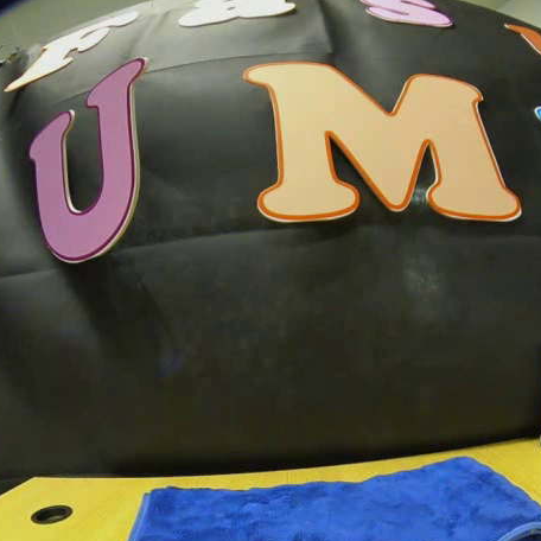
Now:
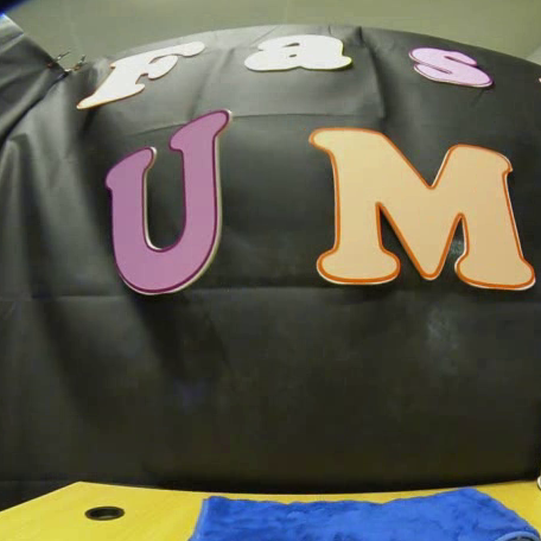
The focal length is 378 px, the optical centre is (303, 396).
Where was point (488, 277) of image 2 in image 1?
[466, 207]
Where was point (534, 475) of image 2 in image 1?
[536, 432]
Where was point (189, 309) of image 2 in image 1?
[119, 271]
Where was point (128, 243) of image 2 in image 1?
[51, 211]
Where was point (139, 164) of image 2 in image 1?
[58, 129]
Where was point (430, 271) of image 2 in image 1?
[396, 201]
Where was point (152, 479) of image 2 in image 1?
[107, 468]
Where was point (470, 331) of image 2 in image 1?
[450, 269]
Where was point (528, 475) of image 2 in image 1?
[529, 431]
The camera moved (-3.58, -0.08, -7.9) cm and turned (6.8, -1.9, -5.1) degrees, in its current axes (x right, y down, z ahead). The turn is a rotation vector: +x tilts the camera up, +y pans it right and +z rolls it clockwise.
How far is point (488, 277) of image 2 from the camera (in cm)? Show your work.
In image 1: (466, 207)
Lens distortion: too large to triangulate
Estimated depth: about 49.2 cm
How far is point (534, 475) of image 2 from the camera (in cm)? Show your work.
In image 1: (536, 432)
Lens distortion: too large to triangulate
Estimated depth: about 51.3 cm
